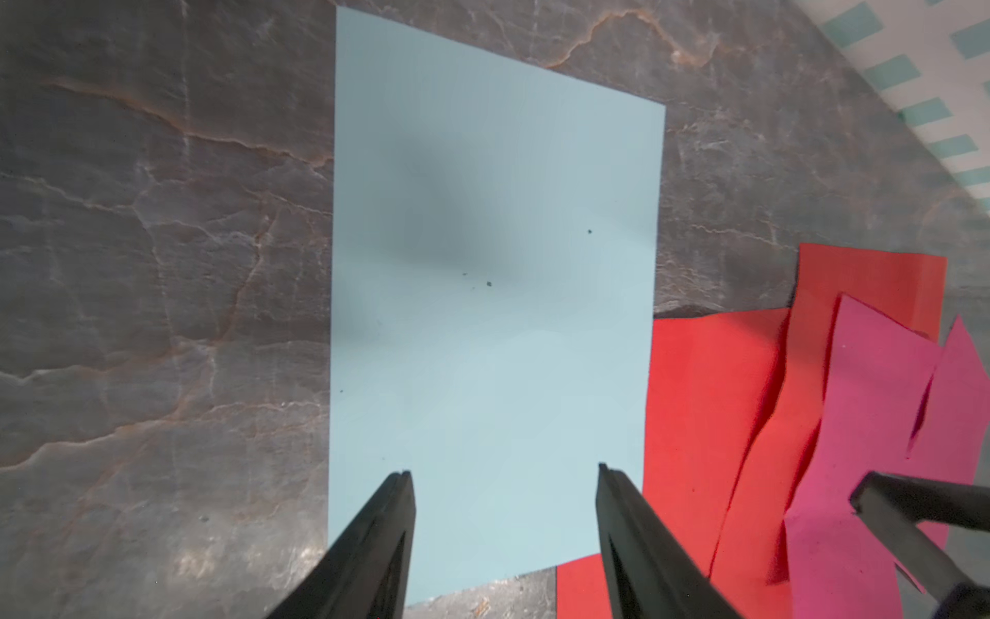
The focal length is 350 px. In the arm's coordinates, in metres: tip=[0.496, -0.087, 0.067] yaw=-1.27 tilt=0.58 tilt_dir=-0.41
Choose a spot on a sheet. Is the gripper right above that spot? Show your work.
Sheet: pixel (898, 282)
Where the gripper would land: (451, 426)
Offset right in the image: about 0.354 m
Offset up in the image: about 0.056 m
Image right, in the arm's axes = (cos(yaw), sin(yaw)) = (cos(-1.27), sin(-1.27)) = (0.296, -0.955)
Image up, in the arm's axes = (-sin(yaw), cos(yaw)) = (0.955, 0.296)
Move = offset right * image right + offset up * image up = 0.354 * (0.296, -0.955) + 0.056 * (0.955, 0.296) = (0.158, -0.321) m
Target = tip + move = (0.496, -0.087) + (0.158, -0.321) = (0.654, -0.408) m
Distance to move = sqrt(0.158^2 + (-0.321)^2) = 0.358 m
Lined up (within 0.02 m)? 0.358 >= 0.02, so no
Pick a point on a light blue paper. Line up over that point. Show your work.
Light blue paper: pixel (496, 168)
Where the gripper would land: (451, 426)
Offset right in the image: about 0.019 m
Offset up in the image: about 0.100 m
Image right, in the arm's axes = (cos(yaw), sin(yaw)) = (cos(-1.27), sin(-1.27)) = (0.296, -0.955)
Image up, in the arm's axes = (-sin(yaw), cos(yaw)) = (0.955, 0.296)
Move = offset right * image right + offset up * image up = 0.019 * (0.296, -0.955) + 0.100 * (0.955, 0.296) = (0.101, 0.011) m
Target = tip + move = (0.496, -0.087) + (0.101, 0.011) = (0.597, -0.076) m
Distance to move = sqrt(0.101^2 + 0.011^2) = 0.102 m
Lined up before moving (within 0.02 m)? 0.102 >= 0.02, so no
